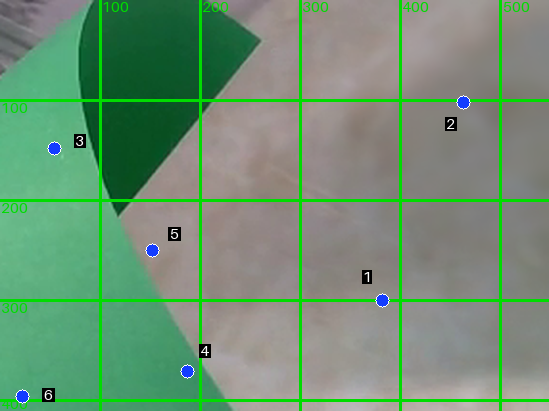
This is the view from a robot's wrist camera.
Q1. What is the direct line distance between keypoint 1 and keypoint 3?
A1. Around 11.9 inches, point to point.

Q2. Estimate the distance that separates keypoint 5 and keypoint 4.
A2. Around 24.4 inches, point to point.

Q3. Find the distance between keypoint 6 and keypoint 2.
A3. Around 12.9 inches.

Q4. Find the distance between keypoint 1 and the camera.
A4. Around 15.8 inches.

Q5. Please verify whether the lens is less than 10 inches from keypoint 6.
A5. Yes

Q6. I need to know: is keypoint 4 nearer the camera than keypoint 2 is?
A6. Yes

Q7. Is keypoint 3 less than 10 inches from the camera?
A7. Yes

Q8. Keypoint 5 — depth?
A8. 28.5 inches, roughly.

